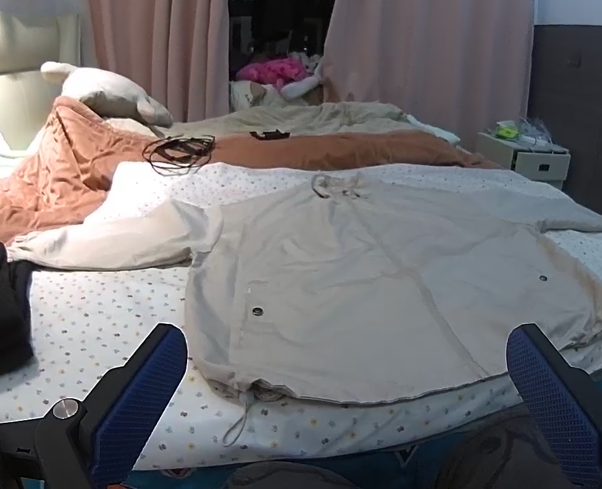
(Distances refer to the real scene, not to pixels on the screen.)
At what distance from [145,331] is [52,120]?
101.2 centimetres

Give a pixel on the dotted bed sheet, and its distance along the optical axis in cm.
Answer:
(102, 311), 52.0 cm

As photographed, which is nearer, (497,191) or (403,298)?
(403,298)

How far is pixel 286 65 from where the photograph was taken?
1918mm

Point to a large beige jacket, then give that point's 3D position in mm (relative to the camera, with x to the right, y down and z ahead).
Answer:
(372,272), at (116, 47, 621)

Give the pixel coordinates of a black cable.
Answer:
(178,151)

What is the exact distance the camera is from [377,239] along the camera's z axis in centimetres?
75.5

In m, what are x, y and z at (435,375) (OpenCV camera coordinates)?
(0.151, 0.153, 0.407)

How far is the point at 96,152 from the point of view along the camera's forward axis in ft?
3.440

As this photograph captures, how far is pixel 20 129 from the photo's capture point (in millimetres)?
1171

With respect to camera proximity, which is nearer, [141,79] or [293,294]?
[293,294]

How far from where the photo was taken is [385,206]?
3.019ft

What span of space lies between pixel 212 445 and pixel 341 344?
19.8cm

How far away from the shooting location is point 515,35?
1.814 meters

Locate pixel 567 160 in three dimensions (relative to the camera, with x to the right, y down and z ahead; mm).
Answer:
(1477, -450, 1742)

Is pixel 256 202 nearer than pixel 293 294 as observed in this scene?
No

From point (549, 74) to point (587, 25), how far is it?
43.5cm

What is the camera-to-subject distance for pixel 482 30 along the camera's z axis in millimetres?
1781

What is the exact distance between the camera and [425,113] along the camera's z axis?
200.2cm

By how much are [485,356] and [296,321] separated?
249mm

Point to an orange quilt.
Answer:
(59, 179)
